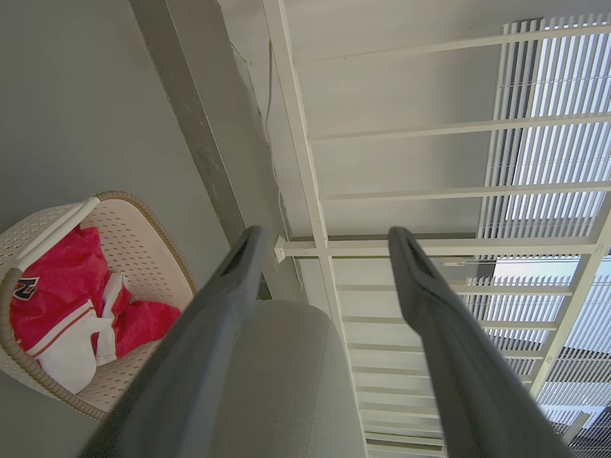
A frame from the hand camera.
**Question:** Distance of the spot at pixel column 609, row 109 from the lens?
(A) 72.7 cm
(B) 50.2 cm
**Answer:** A

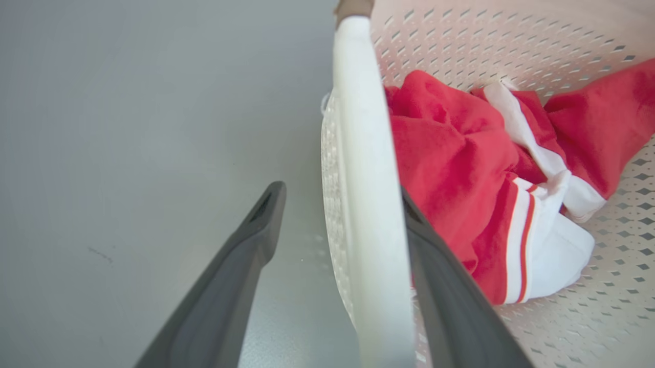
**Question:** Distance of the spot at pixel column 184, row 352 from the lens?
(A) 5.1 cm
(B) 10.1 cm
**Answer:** A

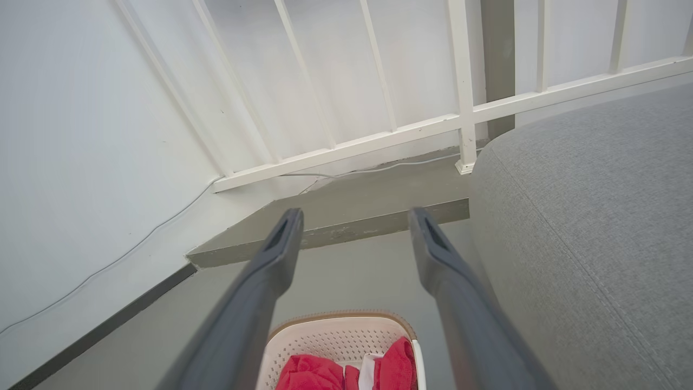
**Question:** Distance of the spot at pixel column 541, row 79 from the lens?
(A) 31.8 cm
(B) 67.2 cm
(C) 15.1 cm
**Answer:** B

